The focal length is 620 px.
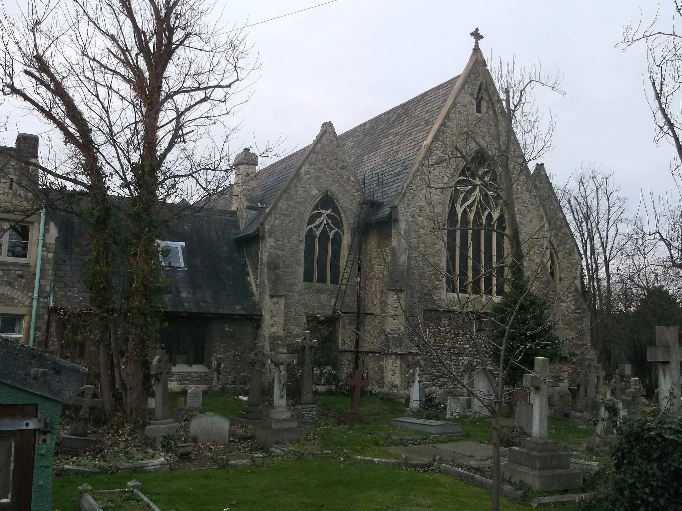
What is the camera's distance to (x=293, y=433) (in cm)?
1280

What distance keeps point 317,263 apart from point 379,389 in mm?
4705

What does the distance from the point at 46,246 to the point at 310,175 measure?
8530 millimetres

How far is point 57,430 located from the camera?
484cm

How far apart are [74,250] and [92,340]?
3626 millimetres

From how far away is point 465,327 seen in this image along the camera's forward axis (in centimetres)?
744

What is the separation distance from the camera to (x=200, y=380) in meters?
19.6

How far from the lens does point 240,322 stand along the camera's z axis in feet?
66.7

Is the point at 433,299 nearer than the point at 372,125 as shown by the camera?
Yes

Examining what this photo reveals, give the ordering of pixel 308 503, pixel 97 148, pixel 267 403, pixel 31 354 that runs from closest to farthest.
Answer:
pixel 31 354 < pixel 308 503 < pixel 97 148 < pixel 267 403

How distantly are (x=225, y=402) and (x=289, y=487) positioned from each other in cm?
902

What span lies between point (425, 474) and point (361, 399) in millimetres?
8846

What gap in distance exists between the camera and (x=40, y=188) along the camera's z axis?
13812mm

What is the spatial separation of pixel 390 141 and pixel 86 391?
1533 centimetres

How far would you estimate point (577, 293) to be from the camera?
76.2 ft

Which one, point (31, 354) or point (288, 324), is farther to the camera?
point (288, 324)

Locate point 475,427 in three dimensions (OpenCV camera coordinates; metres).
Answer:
(3.74, 4.81, 17.19)

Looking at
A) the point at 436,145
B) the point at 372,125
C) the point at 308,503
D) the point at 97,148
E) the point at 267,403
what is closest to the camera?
the point at 308,503

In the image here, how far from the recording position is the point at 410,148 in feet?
73.0

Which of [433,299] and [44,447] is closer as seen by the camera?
[44,447]

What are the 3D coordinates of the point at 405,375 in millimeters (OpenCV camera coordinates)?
(2027, 3785, 19453)

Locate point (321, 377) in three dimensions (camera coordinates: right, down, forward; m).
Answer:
(-0.65, 4.07, 20.48)

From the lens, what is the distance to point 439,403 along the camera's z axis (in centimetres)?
1875
